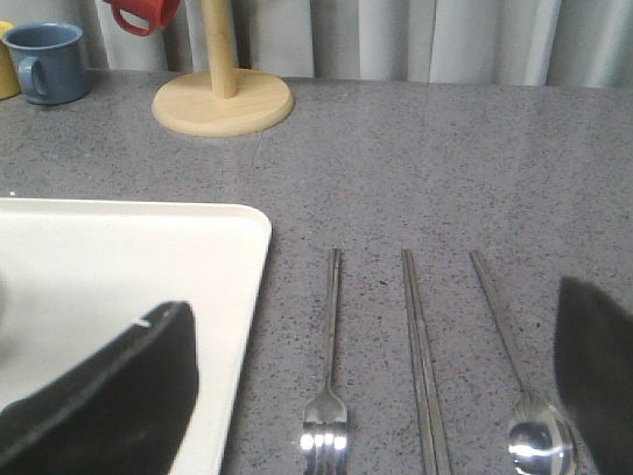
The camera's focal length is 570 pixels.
<question>The fork at [324, 413] vs. the plate at [86, 265]: which is closer to the gripper fingertips? Format: JSON</question>
<answer>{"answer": "fork"}</answer>
<question>Name the horizontal side of the gripper, as seen in the picture, where the spoon at [542, 448] is. Format: JSON</question>
<answer>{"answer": "right"}</answer>
